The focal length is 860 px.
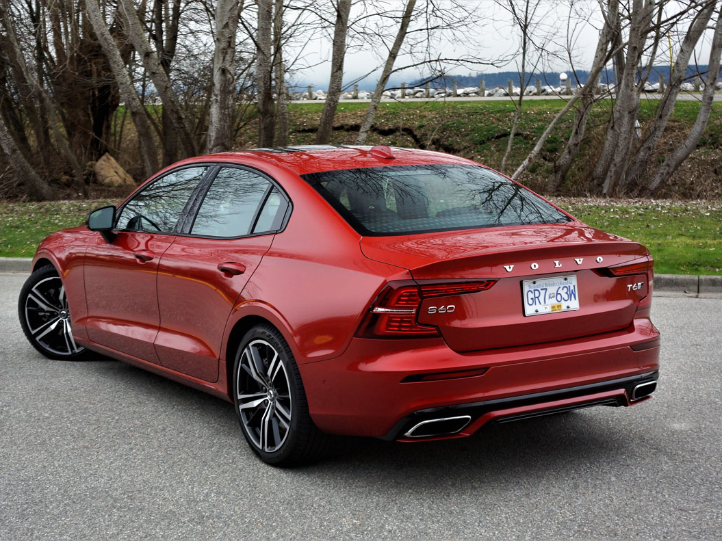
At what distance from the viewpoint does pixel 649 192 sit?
1949 cm

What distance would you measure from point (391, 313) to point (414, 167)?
146 cm

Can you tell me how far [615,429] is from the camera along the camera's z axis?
5.00 metres

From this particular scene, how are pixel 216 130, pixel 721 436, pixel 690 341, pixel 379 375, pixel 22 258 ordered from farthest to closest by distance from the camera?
pixel 216 130, pixel 22 258, pixel 690 341, pixel 721 436, pixel 379 375

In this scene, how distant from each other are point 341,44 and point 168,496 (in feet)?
47.5

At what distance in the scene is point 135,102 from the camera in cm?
1809

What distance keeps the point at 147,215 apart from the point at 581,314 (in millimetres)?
3054

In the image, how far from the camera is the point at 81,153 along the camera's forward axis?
2430 cm

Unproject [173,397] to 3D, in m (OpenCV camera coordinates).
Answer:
(-1.28, 0.87, 5.85)

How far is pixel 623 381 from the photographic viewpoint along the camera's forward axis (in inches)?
164

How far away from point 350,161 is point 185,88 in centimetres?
1645

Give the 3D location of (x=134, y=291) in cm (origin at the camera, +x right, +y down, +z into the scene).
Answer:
(-149, 13, 559)

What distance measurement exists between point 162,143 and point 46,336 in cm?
1579

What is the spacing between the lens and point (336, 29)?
57.0 feet

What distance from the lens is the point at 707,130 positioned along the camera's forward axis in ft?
91.7

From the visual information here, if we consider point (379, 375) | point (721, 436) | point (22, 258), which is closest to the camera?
point (379, 375)

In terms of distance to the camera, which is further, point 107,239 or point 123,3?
point 123,3

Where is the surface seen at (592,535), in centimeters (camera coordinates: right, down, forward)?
(95, 109, 356)

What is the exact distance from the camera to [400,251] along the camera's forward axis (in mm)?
3904

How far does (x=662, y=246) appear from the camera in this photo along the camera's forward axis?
11.5 metres

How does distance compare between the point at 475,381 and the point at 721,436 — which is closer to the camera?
the point at 475,381

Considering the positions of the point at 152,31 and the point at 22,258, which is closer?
the point at 22,258

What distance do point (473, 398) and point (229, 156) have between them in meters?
2.39
